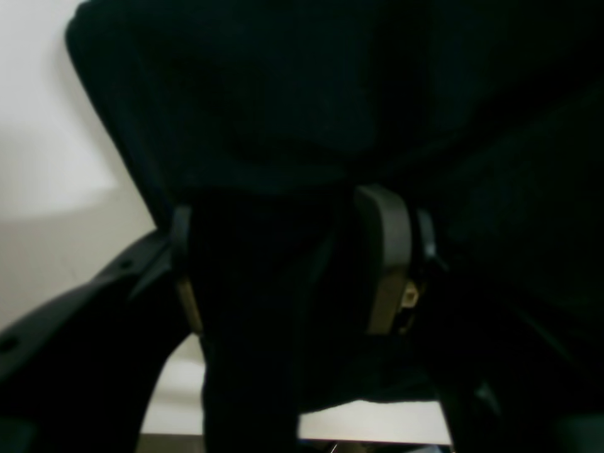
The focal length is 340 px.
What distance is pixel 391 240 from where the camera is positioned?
84 mm

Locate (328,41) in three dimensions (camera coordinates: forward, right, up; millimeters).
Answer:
(113, 9, 61)

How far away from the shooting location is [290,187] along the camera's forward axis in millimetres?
116

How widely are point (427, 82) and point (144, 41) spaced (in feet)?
0.315

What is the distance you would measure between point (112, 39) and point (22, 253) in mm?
127

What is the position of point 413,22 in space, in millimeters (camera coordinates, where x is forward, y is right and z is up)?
(110, 36, 65)

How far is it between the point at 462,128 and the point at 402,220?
0.194 ft

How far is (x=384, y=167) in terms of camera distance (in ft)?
0.374

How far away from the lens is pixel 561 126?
12.0 cm

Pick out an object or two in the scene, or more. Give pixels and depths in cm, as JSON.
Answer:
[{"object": "T-shirt", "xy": [280, 95], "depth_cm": 10.7}]

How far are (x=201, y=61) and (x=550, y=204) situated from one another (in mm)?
131

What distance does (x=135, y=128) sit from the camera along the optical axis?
111 mm

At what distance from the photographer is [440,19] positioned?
11.0 centimetres

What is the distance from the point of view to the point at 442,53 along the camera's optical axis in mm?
113

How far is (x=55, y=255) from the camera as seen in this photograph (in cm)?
16.9
